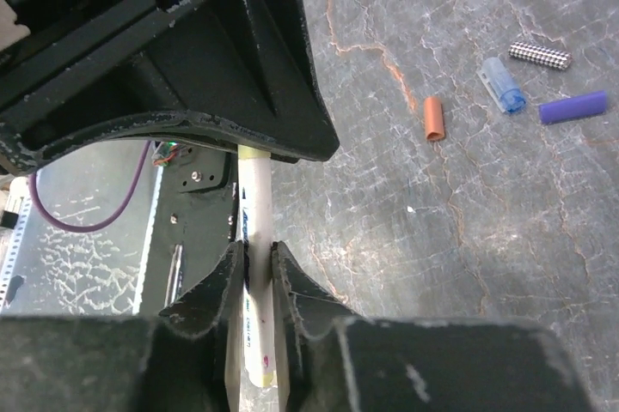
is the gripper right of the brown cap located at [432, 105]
No.
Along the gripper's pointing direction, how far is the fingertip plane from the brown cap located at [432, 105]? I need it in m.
Around 0.147m.
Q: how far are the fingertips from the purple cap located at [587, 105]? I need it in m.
Around 0.217m.
